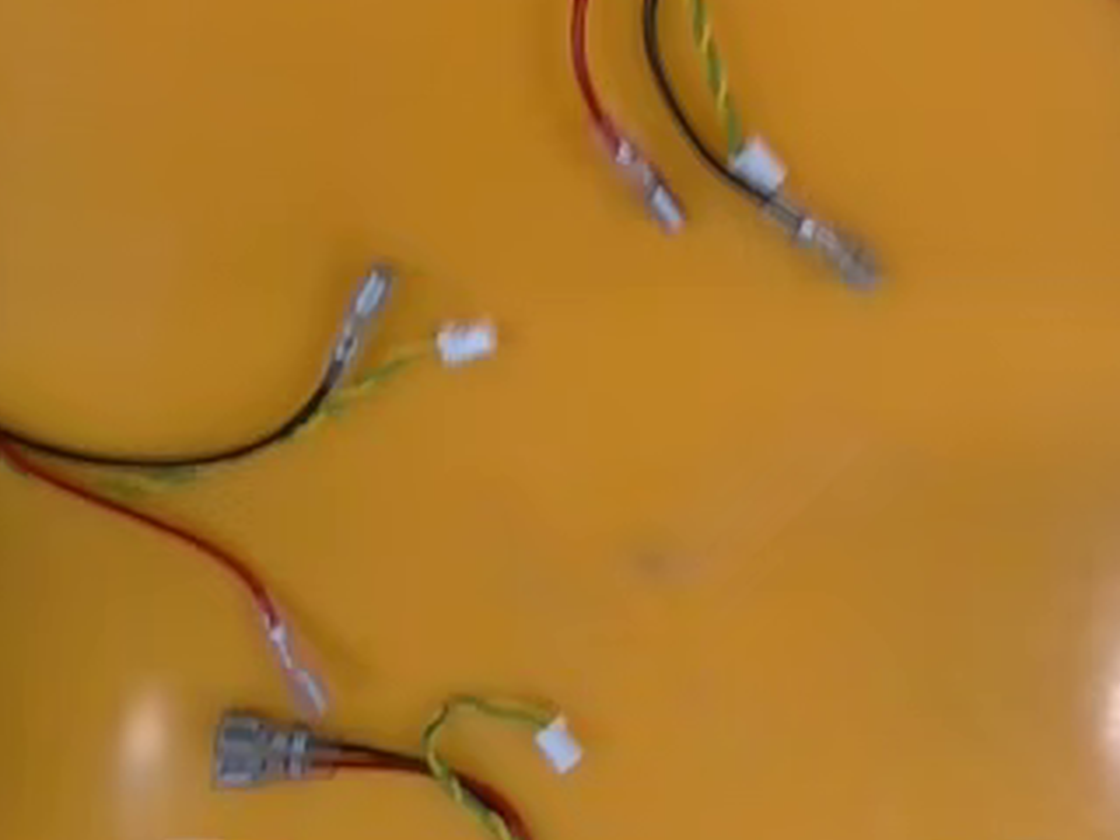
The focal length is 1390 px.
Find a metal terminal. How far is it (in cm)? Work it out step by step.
Location: (239, 747)
Edge pixels: (215, 750), (313, 750)
Size in the image = 313 − 215 = 98 px
Actual size ≈ 1.8 cm
Depth = focal length × actual size / size in the image = 1390 × 1.8 / 98 = 25.5 cm
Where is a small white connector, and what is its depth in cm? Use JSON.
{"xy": [558, 747], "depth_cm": 24.8}
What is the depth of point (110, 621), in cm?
24.3
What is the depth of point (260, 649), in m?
0.24
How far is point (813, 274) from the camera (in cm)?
22.4
